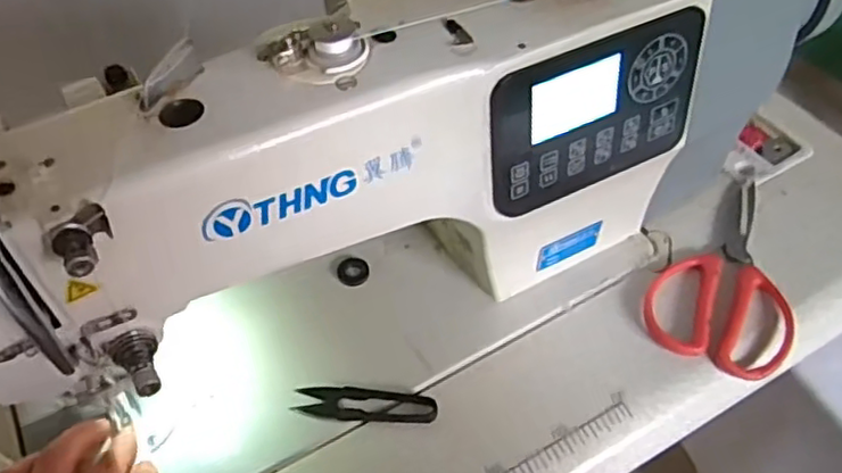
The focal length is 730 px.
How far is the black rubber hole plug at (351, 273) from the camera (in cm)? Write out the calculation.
Edge pixels: (336, 271), (370, 271)
Real size across the line of sight ≈ 2.7 cm
Size in pixels = 370 - 336 = 34 px
Depth = focal length · real size / size in pixels = 730 · 2.7 / 34 = 58.0 cm
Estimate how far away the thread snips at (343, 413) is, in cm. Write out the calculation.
Edge pixels: (290, 408), (437, 413)
Real size across the line of sight ≈ 10.1 cm
Size in pixels = √((437 - 290)² + (413 - 408)²) = 147 px
Depth = focal length · real size / size in pixels = 730 · 10.1 / 147 = 50.2 cm
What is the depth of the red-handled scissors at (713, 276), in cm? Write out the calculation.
Edge pixels: (748, 178), (748, 380)
Real size across the line of sight ≈ 15.7 cm
Size in pixels = 380 - 178 = 202 px
Depth = focal length · real size / size in pixels = 730 · 15.7 / 202 = 56.7 cm
